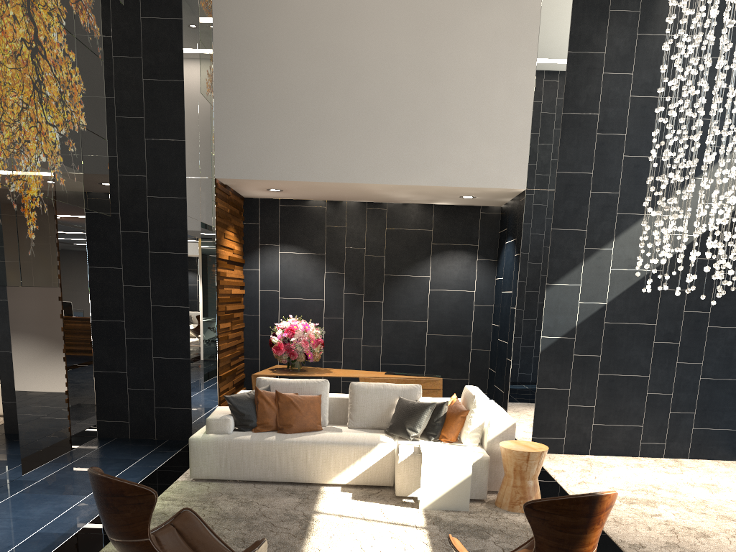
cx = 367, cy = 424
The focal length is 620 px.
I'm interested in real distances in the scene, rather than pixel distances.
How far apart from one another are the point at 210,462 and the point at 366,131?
145 inches

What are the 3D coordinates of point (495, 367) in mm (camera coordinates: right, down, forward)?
(1566, -703, 7610)

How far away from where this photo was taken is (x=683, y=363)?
265 inches

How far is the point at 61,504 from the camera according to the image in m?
4.84

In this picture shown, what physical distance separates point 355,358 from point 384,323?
591mm

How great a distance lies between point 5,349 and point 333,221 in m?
4.10

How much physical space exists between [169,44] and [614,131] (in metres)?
4.53

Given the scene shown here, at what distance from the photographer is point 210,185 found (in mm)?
6415

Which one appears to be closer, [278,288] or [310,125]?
[310,125]

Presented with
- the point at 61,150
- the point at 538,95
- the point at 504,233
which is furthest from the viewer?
the point at 504,233

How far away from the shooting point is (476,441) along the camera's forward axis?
17.7ft

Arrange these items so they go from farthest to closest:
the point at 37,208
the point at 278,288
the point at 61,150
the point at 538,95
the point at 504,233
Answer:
the point at 278,288
the point at 504,233
the point at 538,95
the point at 61,150
the point at 37,208

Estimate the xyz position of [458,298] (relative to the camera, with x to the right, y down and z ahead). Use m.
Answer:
(1.15, -1.61, 7.88)

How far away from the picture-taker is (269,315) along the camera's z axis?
7.96m

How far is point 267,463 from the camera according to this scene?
5.43 metres

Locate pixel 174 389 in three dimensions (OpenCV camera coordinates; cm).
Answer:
(-215, -39, 687)

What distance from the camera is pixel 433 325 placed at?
7.96 meters

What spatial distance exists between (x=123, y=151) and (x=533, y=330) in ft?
15.3

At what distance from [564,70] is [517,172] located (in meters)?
1.04

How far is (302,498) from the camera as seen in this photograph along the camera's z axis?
5146 millimetres

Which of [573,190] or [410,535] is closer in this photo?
[410,535]

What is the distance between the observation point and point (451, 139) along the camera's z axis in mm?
6291

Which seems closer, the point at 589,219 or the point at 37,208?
the point at 37,208
